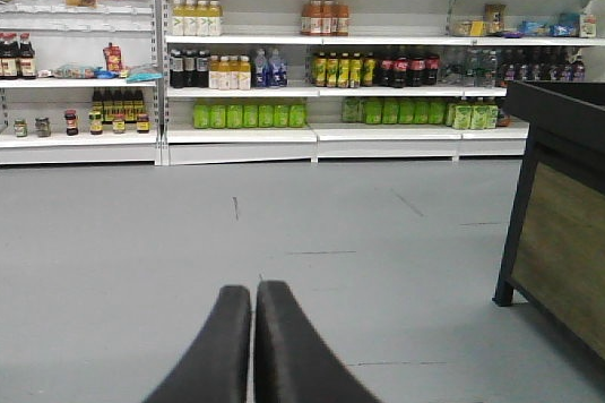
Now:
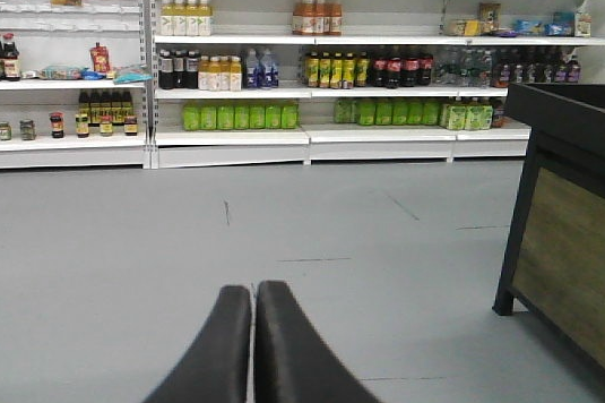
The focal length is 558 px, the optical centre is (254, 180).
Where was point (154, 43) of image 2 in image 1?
[165, 43]
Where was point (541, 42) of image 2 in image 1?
[546, 43]
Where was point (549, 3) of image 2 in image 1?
[554, 5]
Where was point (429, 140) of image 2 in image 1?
[435, 139]
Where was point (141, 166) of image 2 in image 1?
[153, 163]
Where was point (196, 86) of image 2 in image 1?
[206, 85]
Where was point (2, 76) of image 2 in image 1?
[19, 74]
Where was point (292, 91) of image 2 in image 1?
[300, 90]
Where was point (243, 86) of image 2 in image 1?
[252, 85]
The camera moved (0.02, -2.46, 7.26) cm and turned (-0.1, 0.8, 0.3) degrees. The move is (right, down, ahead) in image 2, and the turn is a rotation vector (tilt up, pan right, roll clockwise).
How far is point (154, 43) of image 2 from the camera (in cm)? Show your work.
Same point in image 1: (165, 43)
Lens distortion: small
Corrected for the turn = (165, 43) rotated by (0.1, -0.8, -0.3) degrees = (156, 42)
Shift in x = 156 - 154 = 2 px, too small to triangulate
Depth by eye ≈ 311.9 cm
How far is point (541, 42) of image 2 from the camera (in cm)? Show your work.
Same point in image 1: (546, 43)
Lens distortion: small
Corrected for the turn = (546, 43) rotated by (0.1, -0.8, -0.3) degrees = (536, 41)
Shift in x = 536 - 541 = -5 px, too small to triangulate
Depth by eye ≈ 322.5 cm
